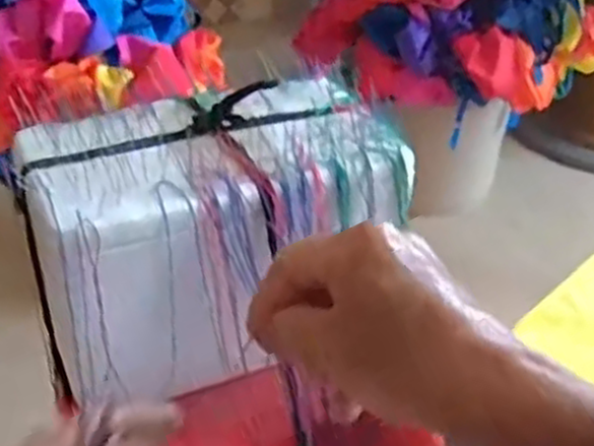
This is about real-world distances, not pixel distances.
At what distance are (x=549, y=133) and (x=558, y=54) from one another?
402 millimetres

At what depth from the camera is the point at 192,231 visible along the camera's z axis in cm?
52.4

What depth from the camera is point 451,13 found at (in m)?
1.282

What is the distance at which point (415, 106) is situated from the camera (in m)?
1.416

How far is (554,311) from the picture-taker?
584 mm

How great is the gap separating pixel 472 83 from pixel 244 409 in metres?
0.915

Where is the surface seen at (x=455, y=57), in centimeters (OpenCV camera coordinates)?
(27.2, -28.4, 131.7)

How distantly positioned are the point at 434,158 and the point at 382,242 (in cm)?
127.3

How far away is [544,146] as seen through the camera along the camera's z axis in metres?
1.745

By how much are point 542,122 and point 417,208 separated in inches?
14.65

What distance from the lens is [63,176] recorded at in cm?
52.0

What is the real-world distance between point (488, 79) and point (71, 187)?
38.06 inches

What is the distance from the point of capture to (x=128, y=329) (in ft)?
1.793

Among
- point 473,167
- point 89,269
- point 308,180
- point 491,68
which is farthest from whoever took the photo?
point 473,167

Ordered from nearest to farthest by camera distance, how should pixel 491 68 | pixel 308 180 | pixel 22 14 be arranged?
1. pixel 308 180
2. pixel 22 14
3. pixel 491 68

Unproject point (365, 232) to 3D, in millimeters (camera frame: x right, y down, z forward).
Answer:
(26, 4, 296)

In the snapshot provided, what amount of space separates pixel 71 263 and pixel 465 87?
3.276 ft

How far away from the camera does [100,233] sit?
1.632ft

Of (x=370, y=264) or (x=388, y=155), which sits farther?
(x=388, y=155)

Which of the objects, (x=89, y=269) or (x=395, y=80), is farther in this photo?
(x=395, y=80)

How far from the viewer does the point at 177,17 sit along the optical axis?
1229mm

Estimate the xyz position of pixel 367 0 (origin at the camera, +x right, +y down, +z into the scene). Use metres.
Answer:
(0.121, -0.383, 1.319)

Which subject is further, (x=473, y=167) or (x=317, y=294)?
(x=473, y=167)
